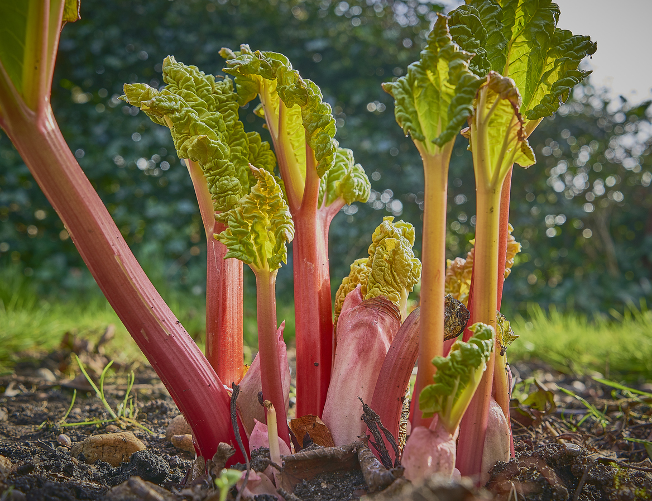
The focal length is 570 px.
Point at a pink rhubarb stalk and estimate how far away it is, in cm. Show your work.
Position in the image: (310, 297)
Opposite edges: (282, 106), (315, 414)
Apparent size = sqrt((315 - 282)^2 + (414 - 106)^2) = 310 px
Actual size: about 18.9 cm
Depth = focal length * actual size / apparent size = 570 * 18.9 / 310 = 34.8 cm
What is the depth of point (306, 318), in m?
0.348
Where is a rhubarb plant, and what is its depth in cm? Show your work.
Position in the image: (435, 142)
Opposite edges: (425, 422), (438, 18)
Apparent size = sqrt((438 - 425)^2 + (422 - 18)^2) = 404 px
Actual size: about 19.8 cm
Depth = focal length * actual size / apparent size = 570 * 19.8 / 404 = 27.9 cm
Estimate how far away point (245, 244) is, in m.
0.306
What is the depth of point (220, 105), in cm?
37.1
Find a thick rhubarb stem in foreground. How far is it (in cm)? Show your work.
Position in the image: (482, 315)
Opposite edges: (472, 475), (490, 187)
Apparent size = sqrt((490 - 472)^2 + (475 - 187)^2) = 289 px
Actual size: about 15.0 cm
Depth = focal length * actual size / apparent size = 570 * 15.0 / 289 = 29.6 cm
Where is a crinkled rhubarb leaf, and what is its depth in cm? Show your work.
Position in the image: (201, 127)
Opposite edges: (163, 61), (247, 191)
Apparent size = sqrt((247 - 163)^2 + (191 - 61)^2) = 155 px
Actual size: about 9.3 cm
Depth = focal length * actual size / apparent size = 570 * 9.3 / 155 = 34.2 cm
